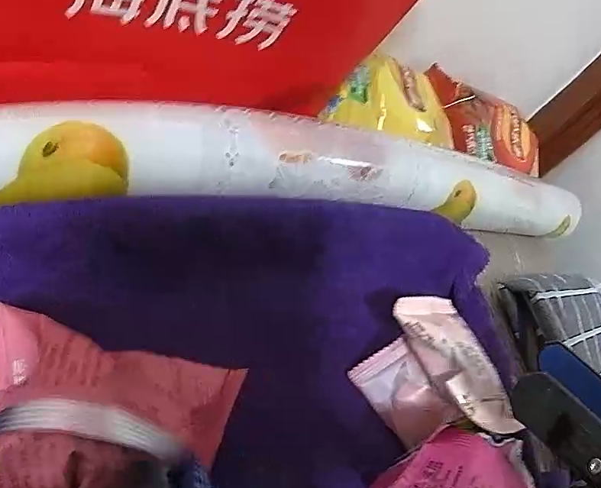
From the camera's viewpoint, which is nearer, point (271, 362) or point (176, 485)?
point (176, 485)

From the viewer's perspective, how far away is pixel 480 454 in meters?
0.168

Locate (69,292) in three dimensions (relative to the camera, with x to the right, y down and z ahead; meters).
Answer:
(-0.087, 0.016, 0.162)

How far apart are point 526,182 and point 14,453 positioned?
16.68 inches

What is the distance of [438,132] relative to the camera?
0.381 meters

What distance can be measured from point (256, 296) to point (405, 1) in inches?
6.69

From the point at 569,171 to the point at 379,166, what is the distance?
0.520 metres

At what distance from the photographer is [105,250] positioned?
0.168 metres

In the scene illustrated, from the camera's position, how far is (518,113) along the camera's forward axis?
0.506 metres

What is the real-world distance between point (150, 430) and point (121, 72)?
158 millimetres

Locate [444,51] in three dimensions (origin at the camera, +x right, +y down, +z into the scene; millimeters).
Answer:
(153, -205, 447)

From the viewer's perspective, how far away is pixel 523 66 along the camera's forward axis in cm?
51.1

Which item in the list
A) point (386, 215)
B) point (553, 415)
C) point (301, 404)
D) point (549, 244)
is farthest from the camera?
point (549, 244)

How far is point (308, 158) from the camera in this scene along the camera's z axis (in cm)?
21.8

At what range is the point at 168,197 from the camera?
0.596 feet

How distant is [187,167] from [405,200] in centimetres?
14.1

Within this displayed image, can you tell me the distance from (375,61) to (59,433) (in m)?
0.323

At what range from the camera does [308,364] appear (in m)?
0.214

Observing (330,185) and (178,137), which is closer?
(178,137)

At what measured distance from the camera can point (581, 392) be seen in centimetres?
18.9

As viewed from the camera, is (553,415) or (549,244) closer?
(553,415)

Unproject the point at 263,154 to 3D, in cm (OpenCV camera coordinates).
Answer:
(-1.5, -3.9, 20.1)

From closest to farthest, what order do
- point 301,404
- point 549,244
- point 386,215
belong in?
point 301,404 < point 386,215 < point 549,244
